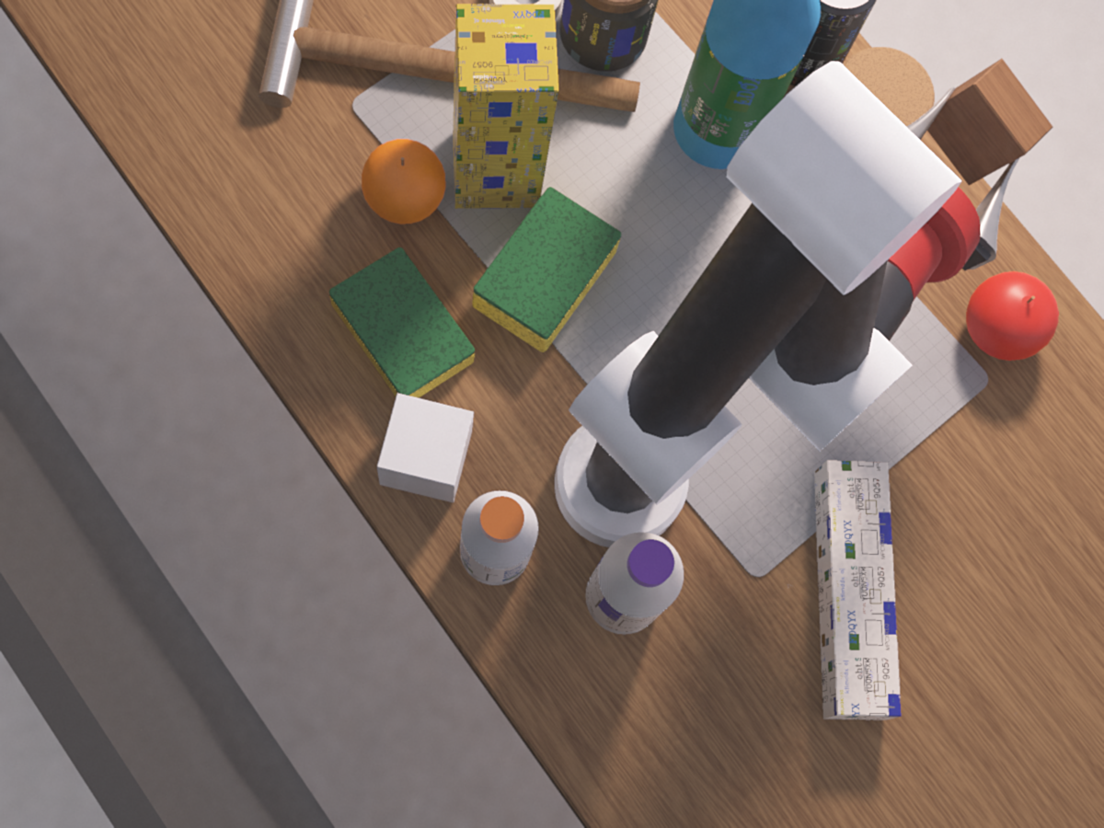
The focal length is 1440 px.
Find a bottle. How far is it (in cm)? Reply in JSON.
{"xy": [634, 582], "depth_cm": 95.7}
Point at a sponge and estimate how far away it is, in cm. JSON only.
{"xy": [546, 269], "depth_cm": 111.2}
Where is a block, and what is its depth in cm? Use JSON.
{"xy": [425, 447], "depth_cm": 104.8}
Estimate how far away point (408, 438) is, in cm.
104.9
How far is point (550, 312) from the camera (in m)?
1.103
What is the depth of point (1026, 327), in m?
1.106
